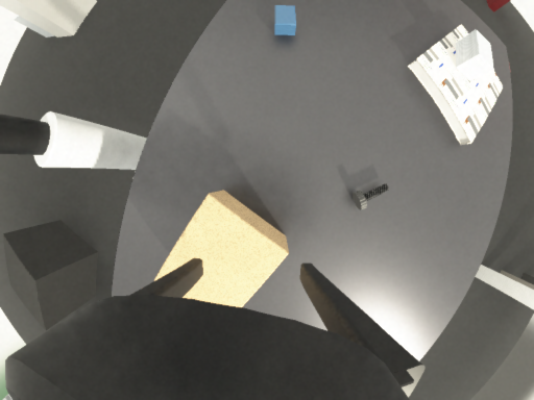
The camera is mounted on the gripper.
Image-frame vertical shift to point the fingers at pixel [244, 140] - up
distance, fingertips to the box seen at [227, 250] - 1.0 in
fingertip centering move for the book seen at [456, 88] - 9.9 in to the right, then 7.6 in up
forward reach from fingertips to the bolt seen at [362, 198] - 1.6 in
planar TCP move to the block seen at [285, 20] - 1.2 in to the right, then 9.5 in up
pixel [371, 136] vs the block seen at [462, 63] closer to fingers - pixel [371, 136]
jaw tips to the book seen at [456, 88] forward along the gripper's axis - 0.9 in
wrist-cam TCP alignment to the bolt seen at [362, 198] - 4.0 in to the right, then 2.1 in up
